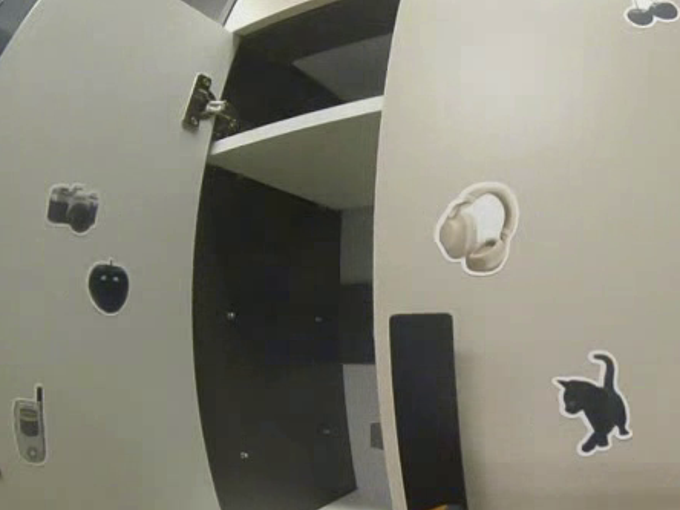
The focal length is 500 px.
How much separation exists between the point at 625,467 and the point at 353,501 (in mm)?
507

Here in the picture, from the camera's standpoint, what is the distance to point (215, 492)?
44.8 cm

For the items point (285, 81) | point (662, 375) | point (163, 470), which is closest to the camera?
point (662, 375)

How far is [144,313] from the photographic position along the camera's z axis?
1.349ft

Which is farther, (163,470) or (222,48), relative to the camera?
(222,48)

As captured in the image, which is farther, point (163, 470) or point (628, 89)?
point (163, 470)

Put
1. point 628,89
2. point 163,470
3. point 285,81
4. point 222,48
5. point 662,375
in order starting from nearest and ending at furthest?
point 662,375 < point 628,89 < point 163,470 < point 222,48 < point 285,81

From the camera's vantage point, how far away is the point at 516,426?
215 millimetres

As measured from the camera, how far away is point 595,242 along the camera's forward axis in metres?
0.217

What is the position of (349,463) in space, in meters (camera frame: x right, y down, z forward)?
(-0.008, 0.328, 0.652)

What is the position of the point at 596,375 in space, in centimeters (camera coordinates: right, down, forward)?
(11.8, 6.6, 20.2)

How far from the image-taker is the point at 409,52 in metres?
0.302

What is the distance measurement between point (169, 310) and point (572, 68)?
0.386m

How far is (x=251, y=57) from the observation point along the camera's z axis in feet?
1.702

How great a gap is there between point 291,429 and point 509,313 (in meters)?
0.426

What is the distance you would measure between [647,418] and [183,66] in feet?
1.615

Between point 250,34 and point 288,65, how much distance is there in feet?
0.267

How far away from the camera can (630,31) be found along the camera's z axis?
232mm

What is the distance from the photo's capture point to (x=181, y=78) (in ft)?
1.436

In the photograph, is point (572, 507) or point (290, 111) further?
point (290, 111)

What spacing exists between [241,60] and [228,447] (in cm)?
45.1

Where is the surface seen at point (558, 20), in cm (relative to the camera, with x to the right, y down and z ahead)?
(11.8, -17.1, 25.6)

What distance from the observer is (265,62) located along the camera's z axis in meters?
0.535
